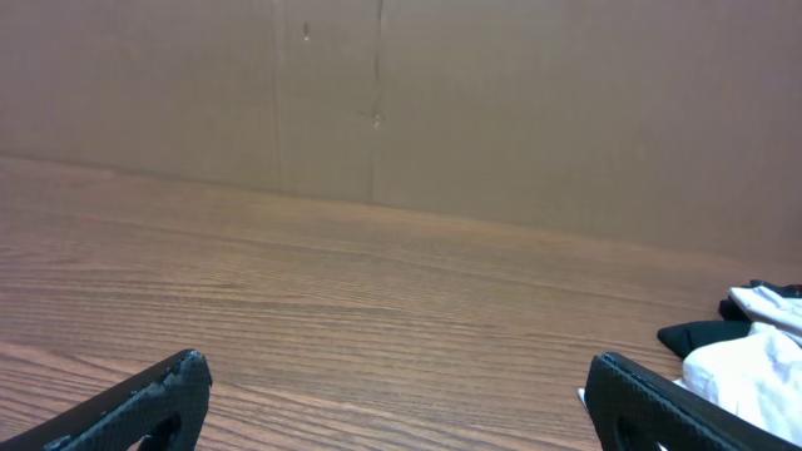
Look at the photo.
Input: How far across, left or right, is the black garment @ 683,337 from the jaws? A rough figure will do.
Output: 27 centimeters to the right
Input: At what distance from the camera does the black garment @ 683,337 appear? A rough figure will do.
Output: 38 centimeters
